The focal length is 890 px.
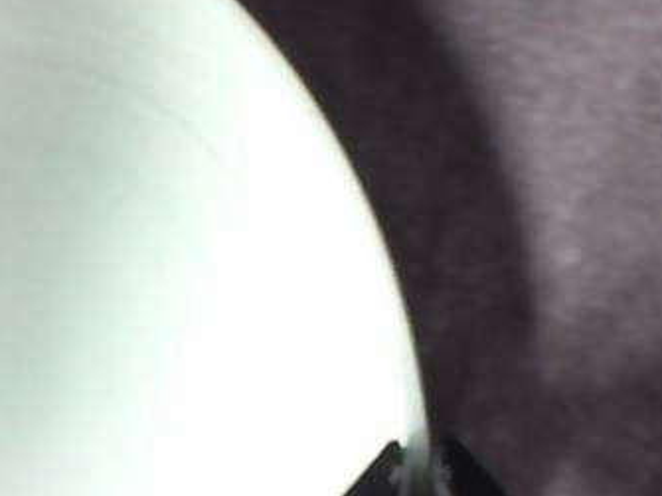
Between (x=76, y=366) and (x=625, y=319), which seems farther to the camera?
(x=76, y=366)

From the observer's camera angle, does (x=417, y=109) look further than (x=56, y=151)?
No

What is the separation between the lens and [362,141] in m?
0.159

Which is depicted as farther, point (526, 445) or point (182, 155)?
point (182, 155)

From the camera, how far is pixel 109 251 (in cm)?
17.4

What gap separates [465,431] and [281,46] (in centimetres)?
7.9

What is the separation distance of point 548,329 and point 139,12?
0.277ft

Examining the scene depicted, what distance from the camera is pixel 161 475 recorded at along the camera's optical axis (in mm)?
169

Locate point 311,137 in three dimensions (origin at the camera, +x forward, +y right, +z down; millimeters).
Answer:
(136, -3, -17)

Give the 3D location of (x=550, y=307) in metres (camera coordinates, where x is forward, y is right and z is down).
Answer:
(0.138, 0.035, 0.009)

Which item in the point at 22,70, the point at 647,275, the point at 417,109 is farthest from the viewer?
the point at 22,70

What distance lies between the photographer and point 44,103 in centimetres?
17.6

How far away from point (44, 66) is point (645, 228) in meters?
0.112

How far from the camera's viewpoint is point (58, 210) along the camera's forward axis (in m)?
0.179

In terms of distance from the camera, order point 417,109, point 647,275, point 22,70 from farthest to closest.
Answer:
1. point 22,70
2. point 417,109
3. point 647,275

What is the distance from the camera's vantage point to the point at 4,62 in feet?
0.579

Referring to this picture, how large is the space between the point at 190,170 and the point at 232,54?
2.5 centimetres

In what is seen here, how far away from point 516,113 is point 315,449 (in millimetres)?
64

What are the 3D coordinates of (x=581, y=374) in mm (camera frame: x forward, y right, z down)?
(134, 39, 20)

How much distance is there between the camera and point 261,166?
15.0cm

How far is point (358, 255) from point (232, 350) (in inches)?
1.47

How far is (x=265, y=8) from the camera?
0.566ft

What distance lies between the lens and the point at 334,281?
5.64 inches
